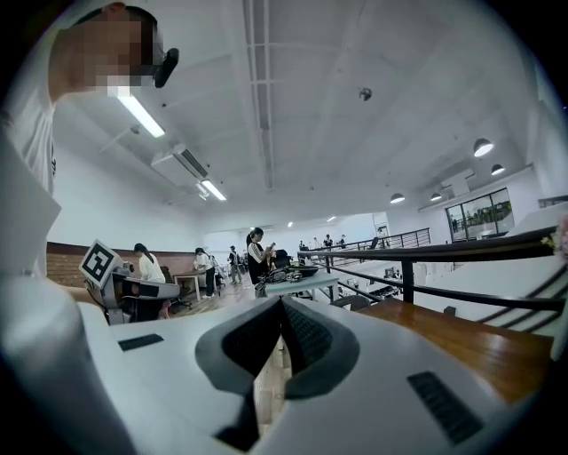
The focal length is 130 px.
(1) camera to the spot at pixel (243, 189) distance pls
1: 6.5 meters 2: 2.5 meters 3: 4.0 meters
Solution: 3
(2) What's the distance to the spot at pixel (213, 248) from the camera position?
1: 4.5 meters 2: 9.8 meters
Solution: 1
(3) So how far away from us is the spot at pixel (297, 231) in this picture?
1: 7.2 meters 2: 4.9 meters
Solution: 2
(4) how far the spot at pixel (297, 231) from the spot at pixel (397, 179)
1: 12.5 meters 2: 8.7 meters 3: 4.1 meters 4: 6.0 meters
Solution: 3
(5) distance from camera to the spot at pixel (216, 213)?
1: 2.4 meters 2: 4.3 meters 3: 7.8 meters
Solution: 2
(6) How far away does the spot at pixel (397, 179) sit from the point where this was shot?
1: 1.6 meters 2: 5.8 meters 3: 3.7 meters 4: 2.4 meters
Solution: 3
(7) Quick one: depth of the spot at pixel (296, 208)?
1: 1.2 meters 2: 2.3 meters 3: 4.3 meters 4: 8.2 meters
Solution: 3
